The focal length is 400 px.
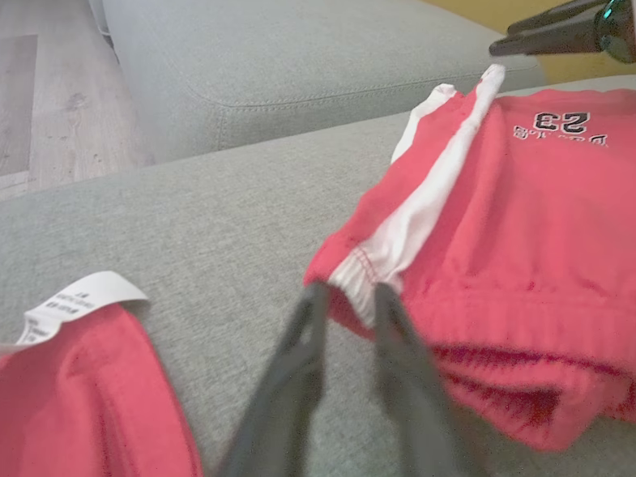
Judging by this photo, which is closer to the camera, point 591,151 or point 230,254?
point 230,254

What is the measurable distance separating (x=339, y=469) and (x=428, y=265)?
0.225 feet

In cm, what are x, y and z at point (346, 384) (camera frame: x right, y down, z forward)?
(0.9, 4.8, 12.6)

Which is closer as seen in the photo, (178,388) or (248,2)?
(178,388)

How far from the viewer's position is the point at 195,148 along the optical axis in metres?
0.45

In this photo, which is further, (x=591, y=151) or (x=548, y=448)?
(x=591, y=151)

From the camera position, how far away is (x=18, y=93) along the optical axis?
124.9 cm

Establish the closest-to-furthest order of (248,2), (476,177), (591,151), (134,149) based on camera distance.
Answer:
1. (476,177)
2. (591,151)
3. (248,2)
4. (134,149)

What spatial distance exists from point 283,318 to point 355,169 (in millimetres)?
119

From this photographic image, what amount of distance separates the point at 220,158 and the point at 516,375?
0.697 ft

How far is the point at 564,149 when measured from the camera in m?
0.21

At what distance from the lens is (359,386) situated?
0.409 feet

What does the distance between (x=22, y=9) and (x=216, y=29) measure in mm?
2148

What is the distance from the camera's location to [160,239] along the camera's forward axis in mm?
186

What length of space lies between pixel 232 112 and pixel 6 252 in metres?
0.29

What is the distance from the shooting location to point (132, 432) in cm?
10.9

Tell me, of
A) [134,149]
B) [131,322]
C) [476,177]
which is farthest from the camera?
[134,149]

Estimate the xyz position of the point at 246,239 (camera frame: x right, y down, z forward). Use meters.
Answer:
(-0.032, 0.001, 0.185)

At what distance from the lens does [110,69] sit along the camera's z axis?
1413 millimetres

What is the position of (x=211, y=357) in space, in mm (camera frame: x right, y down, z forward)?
(-36, 40, 134)

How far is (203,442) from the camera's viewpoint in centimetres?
11.2

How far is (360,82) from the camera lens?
47.6 centimetres

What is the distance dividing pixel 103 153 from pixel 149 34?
1.533 ft
